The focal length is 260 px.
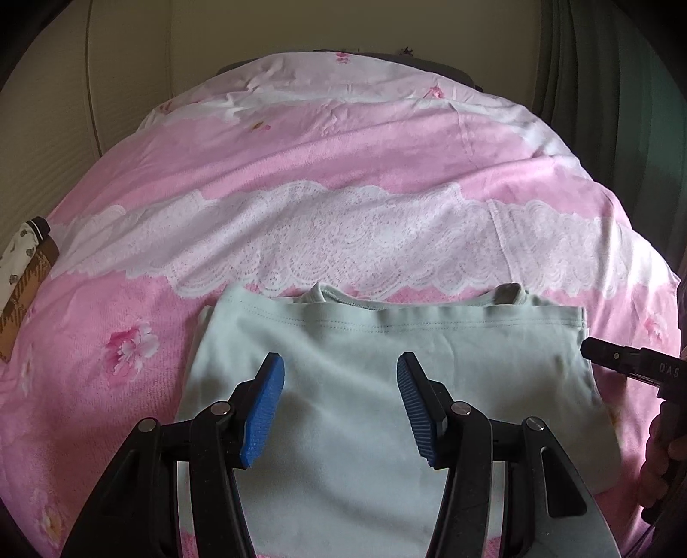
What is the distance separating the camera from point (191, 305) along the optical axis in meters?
0.198

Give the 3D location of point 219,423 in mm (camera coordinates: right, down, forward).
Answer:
(-37, 41, 68)

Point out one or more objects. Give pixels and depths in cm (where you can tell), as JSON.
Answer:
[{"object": "pale grey-green folded cotton garment", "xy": [387, 386], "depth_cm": 15.4}, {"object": "white lace band", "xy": [301, 180]}]

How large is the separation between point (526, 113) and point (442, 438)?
87.9 cm

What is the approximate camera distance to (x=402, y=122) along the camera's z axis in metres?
0.341

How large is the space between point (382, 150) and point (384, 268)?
0.197 metres

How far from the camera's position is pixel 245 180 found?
275 mm

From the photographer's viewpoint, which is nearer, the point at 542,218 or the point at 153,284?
the point at 153,284

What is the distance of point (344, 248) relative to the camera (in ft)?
0.737

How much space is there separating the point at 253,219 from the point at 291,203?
0.040 m

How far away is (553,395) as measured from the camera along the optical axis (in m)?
0.137

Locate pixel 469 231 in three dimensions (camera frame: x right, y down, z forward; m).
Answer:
(0.130, -0.060, 0.237)

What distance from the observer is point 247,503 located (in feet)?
0.324

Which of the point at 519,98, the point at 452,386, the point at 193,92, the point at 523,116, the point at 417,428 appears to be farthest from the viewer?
the point at 519,98

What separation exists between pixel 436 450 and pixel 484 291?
0.173 metres

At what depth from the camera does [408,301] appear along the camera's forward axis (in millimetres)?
202

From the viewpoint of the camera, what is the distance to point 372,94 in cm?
42.3

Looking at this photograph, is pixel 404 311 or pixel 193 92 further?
pixel 193 92
